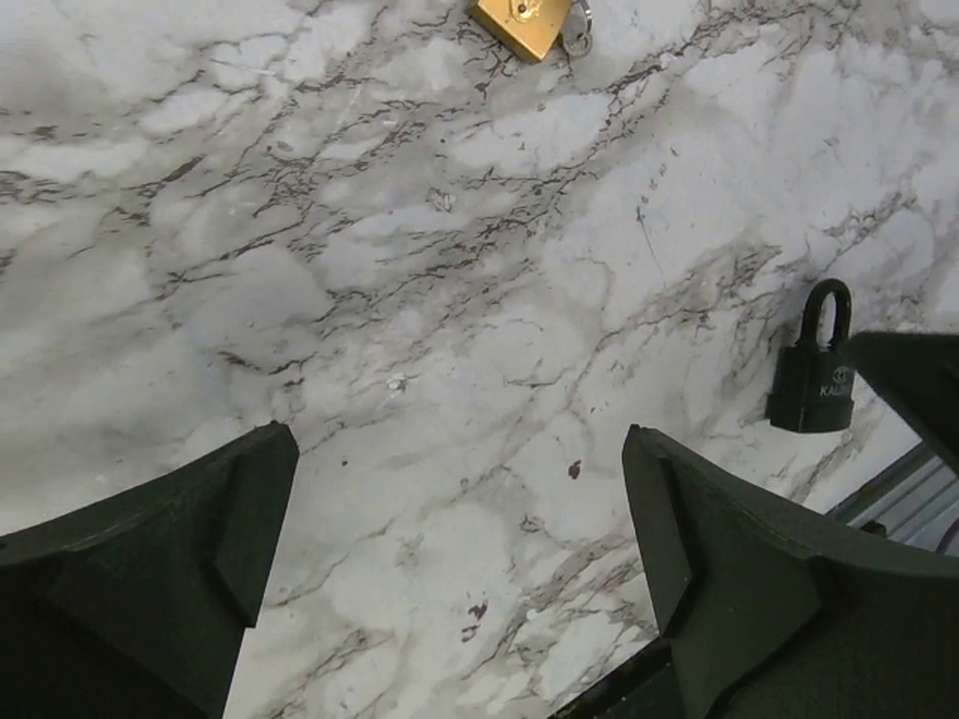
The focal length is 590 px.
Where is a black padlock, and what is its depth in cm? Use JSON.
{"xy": [811, 400], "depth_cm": 33.0}
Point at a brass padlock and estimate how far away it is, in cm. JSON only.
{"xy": [528, 26], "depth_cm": 20.4}
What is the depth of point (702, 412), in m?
0.32
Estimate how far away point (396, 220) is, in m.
0.21
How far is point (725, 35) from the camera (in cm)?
26.6
